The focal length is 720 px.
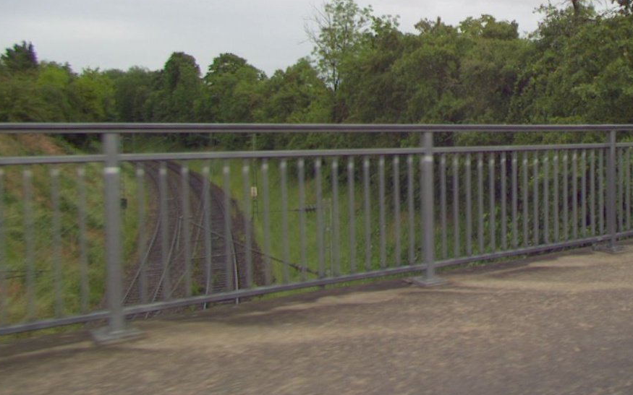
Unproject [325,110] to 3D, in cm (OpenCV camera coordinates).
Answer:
(80, -598, 5153)

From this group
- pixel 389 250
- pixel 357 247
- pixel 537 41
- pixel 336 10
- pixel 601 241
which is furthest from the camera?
pixel 336 10

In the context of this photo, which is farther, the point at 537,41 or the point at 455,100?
the point at 455,100

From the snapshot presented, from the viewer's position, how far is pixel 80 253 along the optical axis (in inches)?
1837

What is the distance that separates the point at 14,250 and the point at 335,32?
81.7ft

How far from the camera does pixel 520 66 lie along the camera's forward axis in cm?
2186

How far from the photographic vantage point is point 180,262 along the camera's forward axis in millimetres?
47937

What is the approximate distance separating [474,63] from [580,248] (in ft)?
25.2

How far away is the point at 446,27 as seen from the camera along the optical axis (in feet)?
115

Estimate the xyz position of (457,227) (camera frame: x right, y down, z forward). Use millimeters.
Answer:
(5701, 1210, 28644)

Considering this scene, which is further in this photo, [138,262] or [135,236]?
[135,236]

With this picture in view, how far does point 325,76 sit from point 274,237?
39.3 feet

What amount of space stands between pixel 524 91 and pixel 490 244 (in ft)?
23.4

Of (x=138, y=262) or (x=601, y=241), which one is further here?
(x=138, y=262)

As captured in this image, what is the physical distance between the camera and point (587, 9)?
21054 mm

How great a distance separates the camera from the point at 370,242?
36033 millimetres

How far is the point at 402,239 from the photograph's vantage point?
33058 millimetres

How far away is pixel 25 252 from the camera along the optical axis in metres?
41.1

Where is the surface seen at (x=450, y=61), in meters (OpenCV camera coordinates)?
(5.35, -5.18, 27.97)

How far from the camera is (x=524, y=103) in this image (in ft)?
71.6

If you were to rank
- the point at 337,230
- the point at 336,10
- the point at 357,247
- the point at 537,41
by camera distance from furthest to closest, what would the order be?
1. the point at 336,10
2. the point at 337,230
3. the point at 357,247
4. the point at 537,41

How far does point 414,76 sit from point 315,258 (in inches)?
601

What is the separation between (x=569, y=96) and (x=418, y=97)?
15227mm
